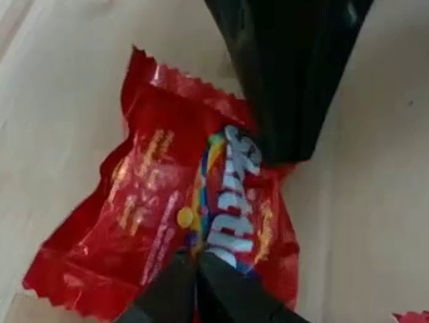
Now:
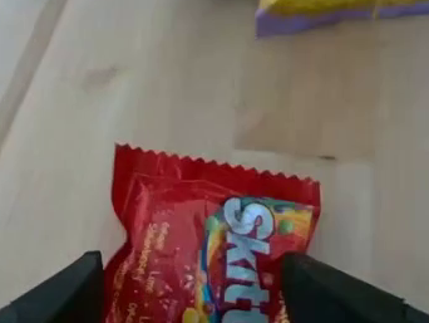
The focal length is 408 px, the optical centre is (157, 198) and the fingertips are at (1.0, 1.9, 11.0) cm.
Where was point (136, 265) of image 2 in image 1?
[139, 162]
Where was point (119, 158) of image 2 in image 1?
[134, 62]
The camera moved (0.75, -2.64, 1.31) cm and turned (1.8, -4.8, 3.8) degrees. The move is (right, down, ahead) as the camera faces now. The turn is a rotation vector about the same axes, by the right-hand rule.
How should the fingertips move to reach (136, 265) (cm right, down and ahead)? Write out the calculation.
Match in image 1: (139, 162)
Lens distortion: small
With the camera's turn undone = (139, 162) rotated by (-1.8, 4.8, -3.8) degrees = (171, 175)
Parallax in y = 175 - 265 = -90 px
Pixels from centre = 175 - 198 = -23 px
Depth = (focal length * move down - pixels from centre * move ahead) / parallax = (408 * (-2.64) - (-23) * 1.31) / (-90) = (-1077.12 - (-30.13)) / (-90) = -1046.99 / (-90) = 11.6 cm
Right of the camera = (x - centre x) * depth / focal length = (136 - 157) * 11.6 / 408 = -0.6 cm
Down from the camera = (y - centre y) * depth / focal length = (265 - 198) * 11.6 / 408 = 1.9 cm
From the fingertips = (right, down, depth) - fingertips = (-0.6, 1.9, 11.6) - (1.0, 1.9, 11.0) = (-1.6, 0.0, 0.6) cm
Would closing now pinch that exact spot? maybe
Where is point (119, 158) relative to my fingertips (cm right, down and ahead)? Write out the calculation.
Match in image 1: (134, 62)
Lens distortion: small
With the camera's turn undone = (134, 62) rotated by (-1.8, 4.8, -3.8) degrees = (160, 77)
Parallax in y = 77 - 158 = -81 px
Pixels from centre = 77 - 198 = -121 px
Depth = (focal length * move down - pixels from centre * move ahead) / parallax = (408 * (-2.64) - (-121) * 1.31) / (-81) = (-1077.12 - (-158.51)) / (-81) = -918.61 / (-81) = 11.3 cm
Right of the camera = (x - centre x) * depth / focal length = (119 - 157) * 11.3 / 408 = -1.1 cm
Down from the camera = (y - centre y) * depth / focal length = (158 - 198) * 11.3 / 408 = -1.1 cm
From the fingertips = (right, down, depth) - fingertips = (-1.1, -1.1, 11.3) - (1.0, 1.9, 11.0) = (-2.1, -3.0, 0.3) cm
Would closing now pinch that exact spot? no
